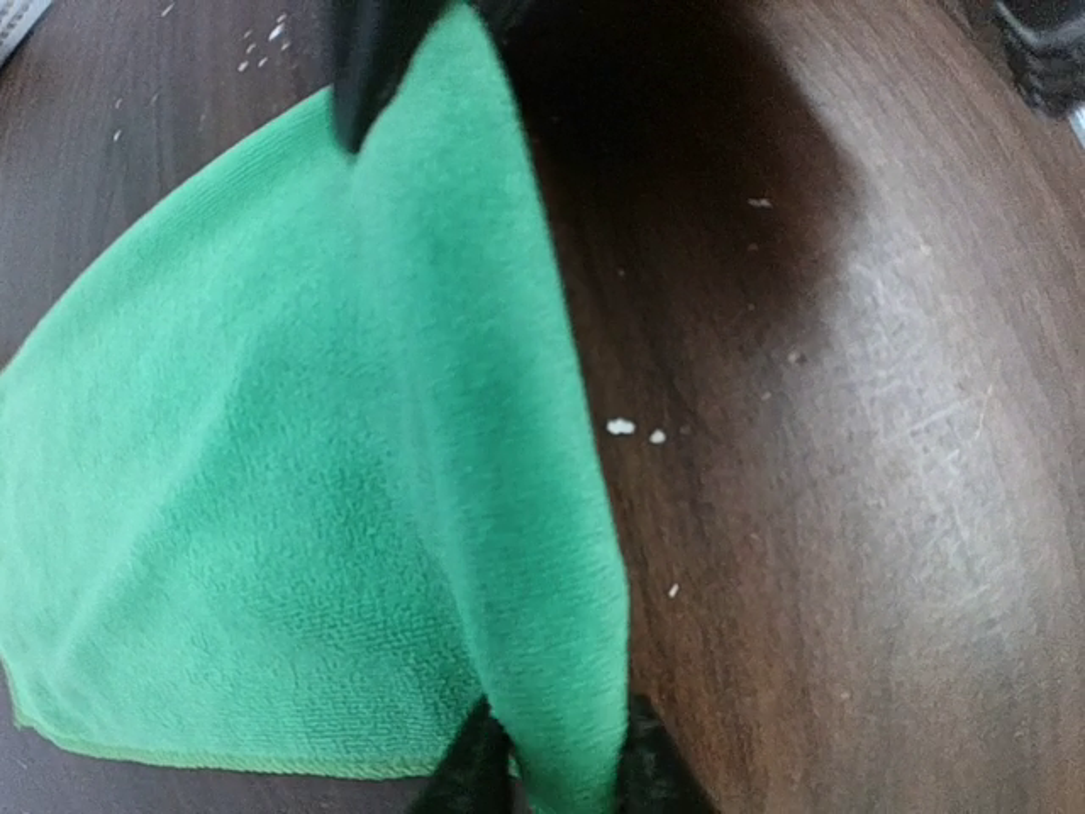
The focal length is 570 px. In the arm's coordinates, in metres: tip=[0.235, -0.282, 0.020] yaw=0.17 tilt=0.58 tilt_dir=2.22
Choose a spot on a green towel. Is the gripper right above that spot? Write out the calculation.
Green towel: pixel (307, 512)
Spot straight below the gripper: (563, 720)
Error right in the image: about -0.052 m
Error up in the image: about 0.036 m
Image right, in the arm's axes = (cos(yaw), sin(yaw)) = (cos(0.17), sin(0.17)) = (0.986, 0.169)
Image up, in the arm's axes = (-sin(yaw), cos(yaw)) = (-0.169, 0.986)
Move = error right * image right + error up * image up = -0.052 * (0.986, 0.169) + 0.036 * (-0.169, 0.986) = (-0.057, 0.027) m
Goal = tip + move = (0.235, -0.282) + (-0.057, 0.027) = (0.178, -0.255) m
Distance to move = sqrt((-0.057)^2 + 0.027^2) = 0.063 m
Lined up (within 0.02 m)? 0.063 >= 0.02, so no
